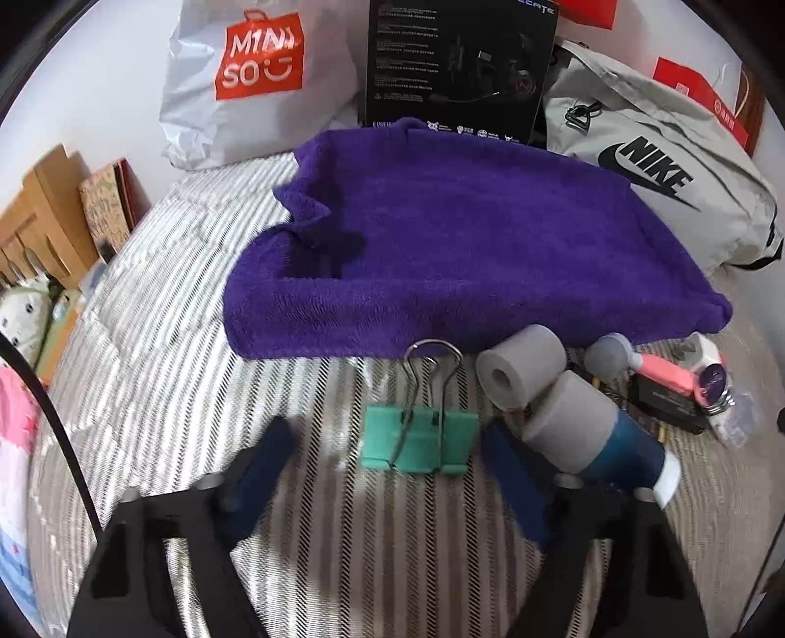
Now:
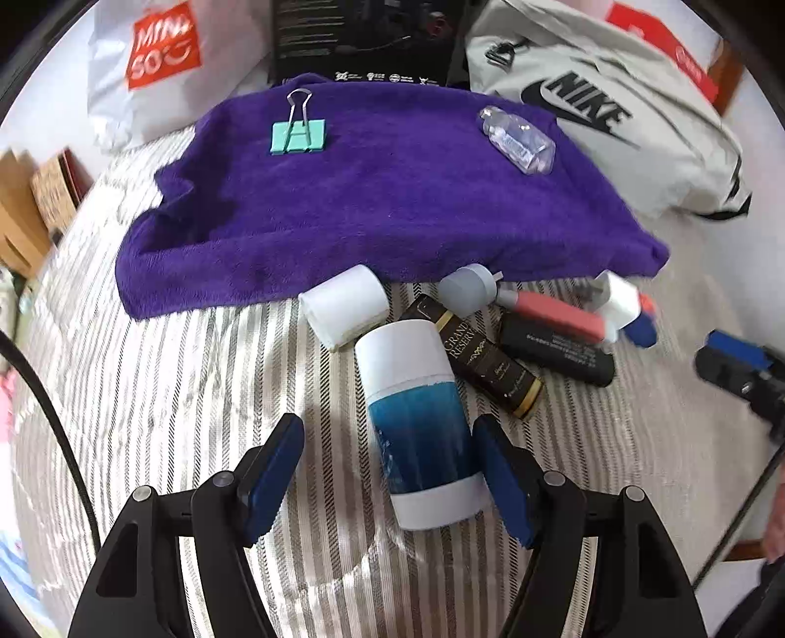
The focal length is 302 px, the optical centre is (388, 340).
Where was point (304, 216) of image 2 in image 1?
[447, 266]
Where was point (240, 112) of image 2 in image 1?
[344, 145]
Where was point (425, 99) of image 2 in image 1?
[522, 158]
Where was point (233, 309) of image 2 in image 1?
[383, 360]
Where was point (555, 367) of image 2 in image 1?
[669, 419]
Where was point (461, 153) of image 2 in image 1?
[564, 217]
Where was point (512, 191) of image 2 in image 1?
[612, 257]
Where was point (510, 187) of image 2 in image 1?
[610, 252]
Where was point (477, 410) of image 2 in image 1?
hidden
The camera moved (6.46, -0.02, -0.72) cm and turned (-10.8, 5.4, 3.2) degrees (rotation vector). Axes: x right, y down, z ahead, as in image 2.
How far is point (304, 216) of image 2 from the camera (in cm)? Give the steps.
Match in image 1: (447, 266)
Lens distortion: too large to triangulate
Depth ≈ 16.2 cm
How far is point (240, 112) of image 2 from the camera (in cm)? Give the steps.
Match in image 1: (344, 145)
Lens distortion: too large to triangulate
Depth ≈ 18.1 cm
